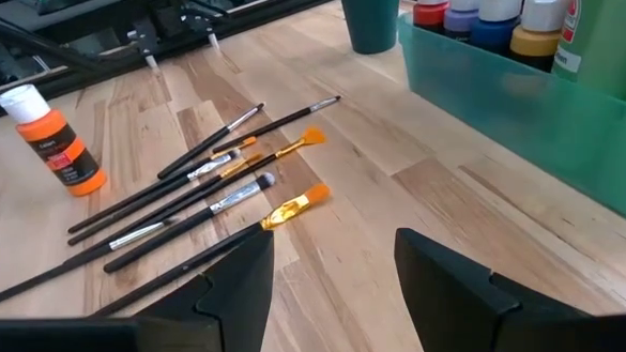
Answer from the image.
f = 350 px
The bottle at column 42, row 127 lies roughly 28.8 centimeters from the fingertips.
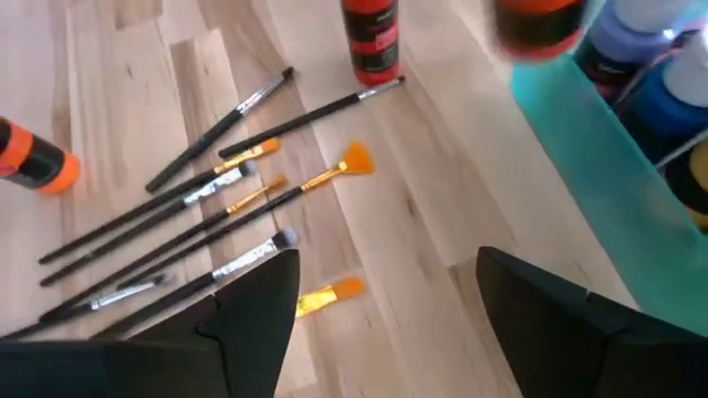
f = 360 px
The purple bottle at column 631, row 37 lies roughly 14.7 centimeters from the fingertips.
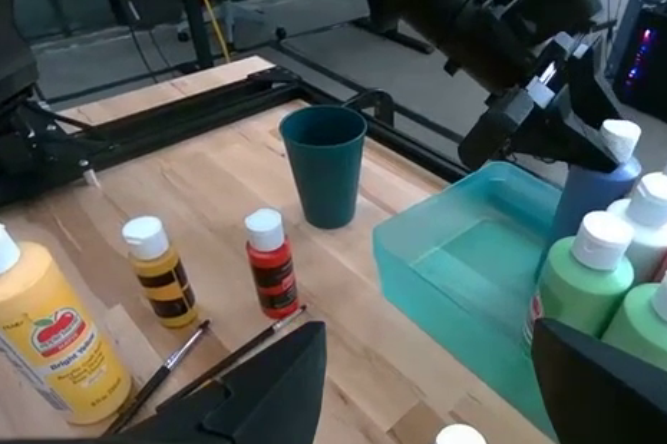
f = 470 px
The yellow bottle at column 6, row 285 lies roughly 25.5 centimeters from the fingertips.
